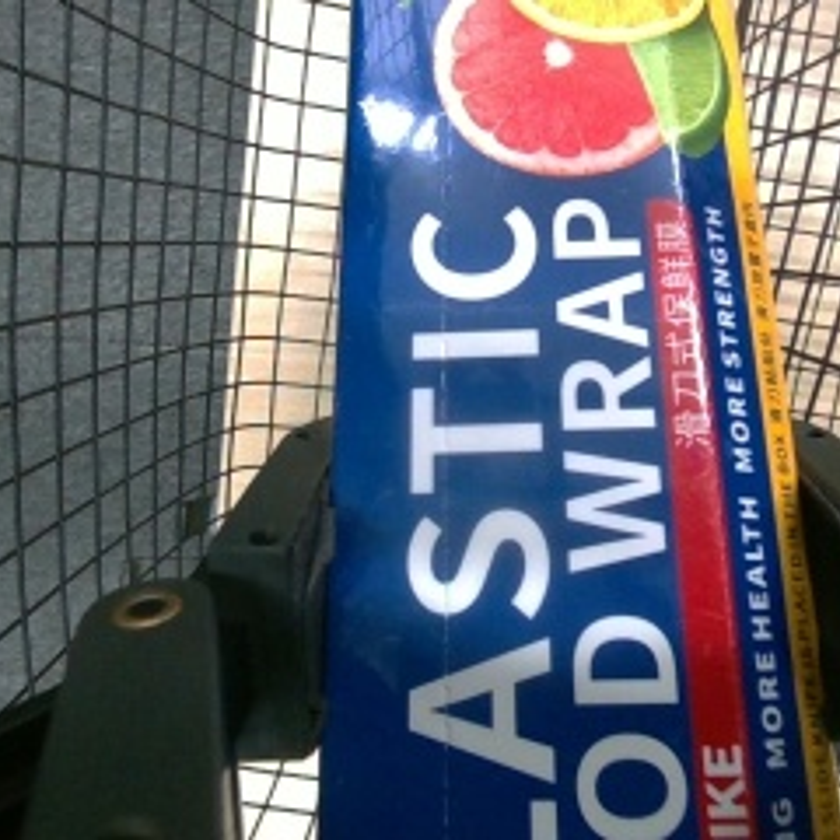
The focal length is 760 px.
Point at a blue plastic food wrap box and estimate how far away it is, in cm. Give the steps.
Position in the image: (558, 435)
Edge pixels: (334, 420), (789, 420)
Span in the image = 789 - 334 = 455 px
Real span ≈ 4.6 cm
Distance from the camera = focal length * real span / span in the image = 760 * 4.6 / 455 = 7.7 cm
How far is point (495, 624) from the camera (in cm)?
7.2
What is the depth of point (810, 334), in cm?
26.0
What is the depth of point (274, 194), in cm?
25.4
